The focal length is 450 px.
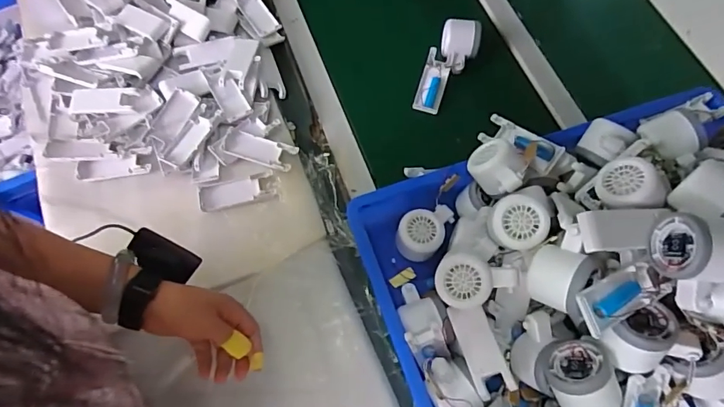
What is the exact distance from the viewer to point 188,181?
0.63 meters

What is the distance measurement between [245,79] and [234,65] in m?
0.03

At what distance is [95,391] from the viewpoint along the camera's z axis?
1.042 feet

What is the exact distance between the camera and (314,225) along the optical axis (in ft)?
2.01

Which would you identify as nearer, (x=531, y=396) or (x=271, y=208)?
(x=531, y=396)

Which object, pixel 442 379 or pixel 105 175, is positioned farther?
pixel 105 175

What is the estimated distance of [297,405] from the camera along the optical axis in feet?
1.76

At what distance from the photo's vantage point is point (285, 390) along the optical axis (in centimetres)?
54.2

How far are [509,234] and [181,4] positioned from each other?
593 millimetres

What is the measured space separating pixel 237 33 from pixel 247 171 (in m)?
0.26

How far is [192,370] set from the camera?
536mm

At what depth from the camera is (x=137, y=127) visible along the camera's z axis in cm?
65.5

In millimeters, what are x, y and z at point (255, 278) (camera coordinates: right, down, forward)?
(-135, 95, 576)

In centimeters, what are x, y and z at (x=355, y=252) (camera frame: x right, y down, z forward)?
(-0.9, 6.6, 60.8)

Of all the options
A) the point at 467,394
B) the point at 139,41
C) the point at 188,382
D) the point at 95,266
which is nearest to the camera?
the point at 95,266

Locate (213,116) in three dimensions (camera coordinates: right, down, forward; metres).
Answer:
(-0.215, -0.126, 0.656)

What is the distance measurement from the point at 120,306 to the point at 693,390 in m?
0.55

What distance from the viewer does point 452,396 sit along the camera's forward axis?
0.47 m

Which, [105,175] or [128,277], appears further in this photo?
[105,175]

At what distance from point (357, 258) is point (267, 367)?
0.574 feet

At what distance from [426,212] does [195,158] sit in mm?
334

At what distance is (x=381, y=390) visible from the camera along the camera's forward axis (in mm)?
541

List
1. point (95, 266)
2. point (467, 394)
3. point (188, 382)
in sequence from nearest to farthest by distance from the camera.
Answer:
point (95, 266) → point (467, 394) → point (188, 382)
